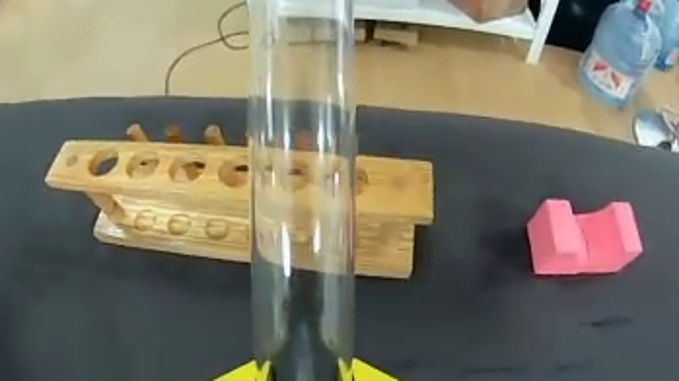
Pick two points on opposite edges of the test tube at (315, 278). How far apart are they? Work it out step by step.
Real span ≈ 2.4 cm
Endpoints: (251, 278), (353, 278)
Span in pixels = 353 − 251 = 102 px
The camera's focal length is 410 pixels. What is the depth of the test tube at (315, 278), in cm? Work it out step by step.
Distance = focal length × real span ÷ span in pixels = 410 × 2.4 ÷ 102 = 9.6 cm
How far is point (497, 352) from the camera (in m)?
0.243
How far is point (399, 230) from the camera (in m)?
0.265
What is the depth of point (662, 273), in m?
0.255
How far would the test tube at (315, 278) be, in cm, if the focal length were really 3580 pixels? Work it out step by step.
Distance = focal length × real span ÷ span in pixels = 3580 × 2.4 ÷ 102 = 84.2 cm
